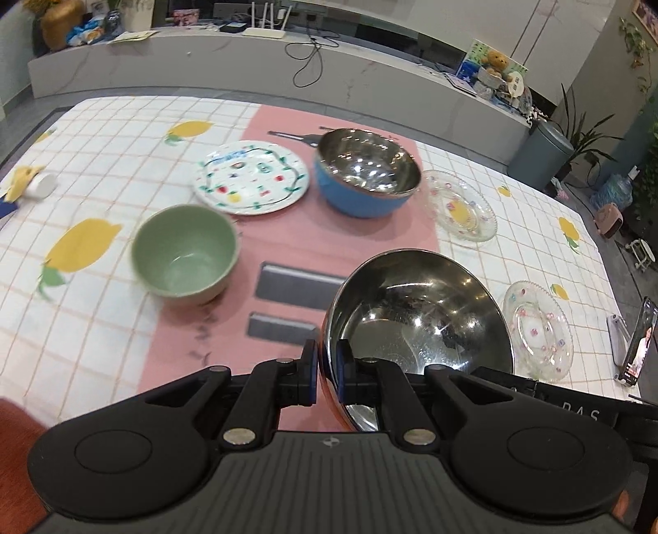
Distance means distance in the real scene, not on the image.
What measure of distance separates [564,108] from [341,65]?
1.504m

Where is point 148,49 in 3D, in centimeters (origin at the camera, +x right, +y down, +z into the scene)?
(-93.7, -116.1, 104.6)

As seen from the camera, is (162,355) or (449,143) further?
(449,143)

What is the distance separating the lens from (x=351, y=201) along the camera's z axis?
327mm

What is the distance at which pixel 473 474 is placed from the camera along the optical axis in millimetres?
44

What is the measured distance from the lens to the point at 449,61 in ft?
4.518

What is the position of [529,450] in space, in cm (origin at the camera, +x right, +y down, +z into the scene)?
(4.2, 3.7, 4.7)

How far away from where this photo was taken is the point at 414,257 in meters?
0.190

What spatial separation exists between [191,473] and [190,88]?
1.736m

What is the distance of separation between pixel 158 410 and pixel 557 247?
66.2 centimetres

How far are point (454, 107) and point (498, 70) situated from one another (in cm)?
40.1

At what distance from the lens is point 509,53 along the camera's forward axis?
118.9cm

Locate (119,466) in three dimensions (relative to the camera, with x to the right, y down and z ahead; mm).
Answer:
(-42, 38, 41)

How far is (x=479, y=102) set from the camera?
128.8 centimetres

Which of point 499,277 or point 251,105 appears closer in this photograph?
point 499,277

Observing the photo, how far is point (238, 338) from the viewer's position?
26.2cm

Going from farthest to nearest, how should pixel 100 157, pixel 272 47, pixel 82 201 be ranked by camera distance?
1. pixel 272 47
2. pixel 100 157
3. pixel 82 201

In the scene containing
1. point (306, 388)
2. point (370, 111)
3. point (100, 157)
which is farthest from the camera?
point (370, 111)

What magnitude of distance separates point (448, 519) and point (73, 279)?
361mm

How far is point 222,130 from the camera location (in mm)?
427

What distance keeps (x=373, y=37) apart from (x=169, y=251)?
1695mm

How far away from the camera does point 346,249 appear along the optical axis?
0.348 m

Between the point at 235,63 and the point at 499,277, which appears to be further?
the point at 235,63
